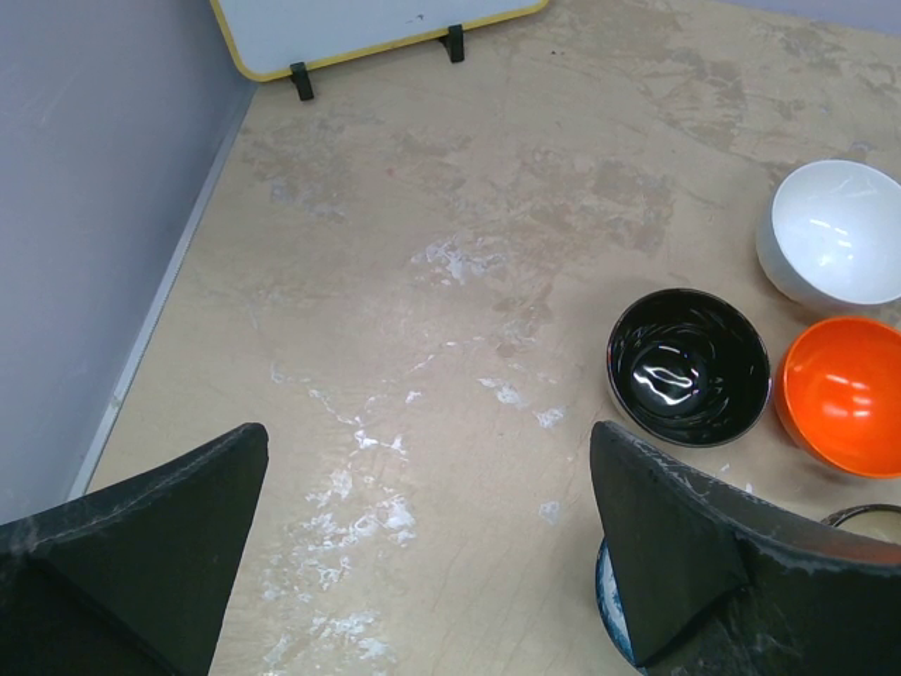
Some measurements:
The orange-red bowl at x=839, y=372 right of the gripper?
yes
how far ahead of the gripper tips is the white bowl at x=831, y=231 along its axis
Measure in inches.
10.9 in
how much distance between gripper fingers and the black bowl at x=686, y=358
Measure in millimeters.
317 mm
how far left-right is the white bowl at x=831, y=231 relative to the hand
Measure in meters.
0.311 m right
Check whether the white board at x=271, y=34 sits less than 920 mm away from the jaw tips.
yes
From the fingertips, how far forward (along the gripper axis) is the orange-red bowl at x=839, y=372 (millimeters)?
172 mm
